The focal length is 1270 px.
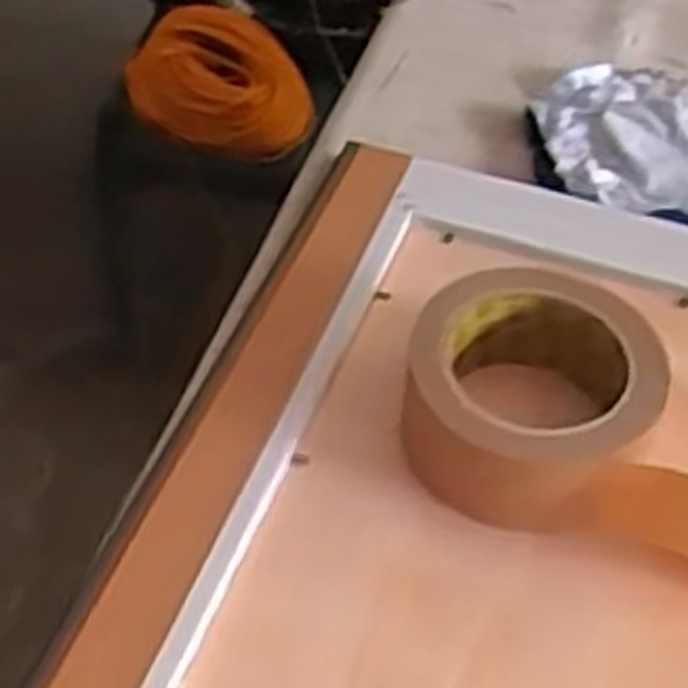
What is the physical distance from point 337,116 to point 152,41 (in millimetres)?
619

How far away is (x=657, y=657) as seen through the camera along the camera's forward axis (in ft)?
1.717

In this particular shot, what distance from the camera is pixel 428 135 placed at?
0.756m

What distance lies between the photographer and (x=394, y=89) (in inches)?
30.88

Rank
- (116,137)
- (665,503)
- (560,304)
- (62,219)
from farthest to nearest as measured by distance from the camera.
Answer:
(62,219)
(116,137)
(560,304)
(665,503)

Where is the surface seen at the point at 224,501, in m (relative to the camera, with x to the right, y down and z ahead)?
(-0.053, 0.068, 0.555)

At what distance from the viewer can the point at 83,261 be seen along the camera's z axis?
5.465 ft

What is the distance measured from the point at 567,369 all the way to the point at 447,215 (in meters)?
0.112

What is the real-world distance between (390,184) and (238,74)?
2.154 feet

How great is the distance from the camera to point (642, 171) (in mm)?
713

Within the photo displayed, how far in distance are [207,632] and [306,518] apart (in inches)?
2.66

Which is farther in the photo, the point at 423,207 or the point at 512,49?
the point at 512,49

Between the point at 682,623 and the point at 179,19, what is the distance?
97.3 cm

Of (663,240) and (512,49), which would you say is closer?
(663,240)

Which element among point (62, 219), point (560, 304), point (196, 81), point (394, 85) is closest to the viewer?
point (560, 304)

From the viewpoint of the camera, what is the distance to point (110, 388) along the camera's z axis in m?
1.578

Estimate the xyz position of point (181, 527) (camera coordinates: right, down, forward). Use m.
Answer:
(-0.070, 0.078, 0.551)

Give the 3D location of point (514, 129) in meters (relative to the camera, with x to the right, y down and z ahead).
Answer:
(0.100, -0.128, 0.756)

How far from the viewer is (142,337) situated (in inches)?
62.15

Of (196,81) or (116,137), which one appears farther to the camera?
(116,137)

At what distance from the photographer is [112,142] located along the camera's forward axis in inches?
58.64

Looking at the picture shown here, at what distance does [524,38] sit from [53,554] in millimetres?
845

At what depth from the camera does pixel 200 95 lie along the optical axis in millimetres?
1291
